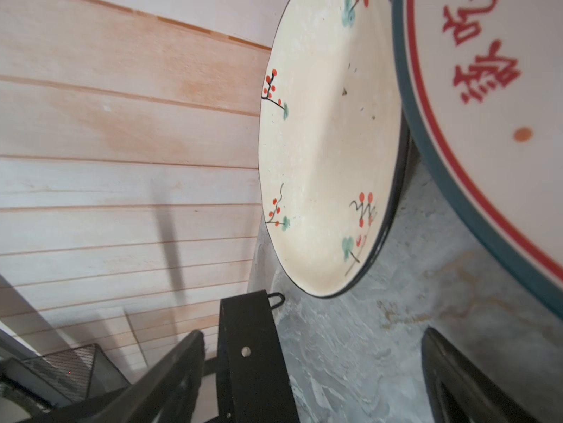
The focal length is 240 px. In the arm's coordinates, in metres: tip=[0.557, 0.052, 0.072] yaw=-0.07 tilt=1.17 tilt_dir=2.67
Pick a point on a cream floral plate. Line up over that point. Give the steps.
Cream floral plate: at (333, 133)
Where the gripper would land: (407, 311)
Offset right in the image ≈ -0.064 m
Offset up in the image ≈ 0.092 m
Image right, in the arm's axes = (cos(yaw), sin(yaw)) = (cos(-0.07), sin(-0.07)) = (0.998, -0.070)
Image up, in the arm's axes = (-sin(yaw), cos(yaw)) = (0.070, 0.998)
Move = offset right × image right + offset up × image up = -0.064 × (0.998, -0.070) + 0.092 × (0.070, 0.998) = (-0.057, 0.096) m
Goal = tip + move = (0.557, 0.052) + (-0.057, 0.096) = (0.500, 0.148) m
Length of the move = √((-0.057)² + 0.096²) = 0.112 m
Lined up before moving (within 0.02 m)? 0.112 ≥ 0.02, so no
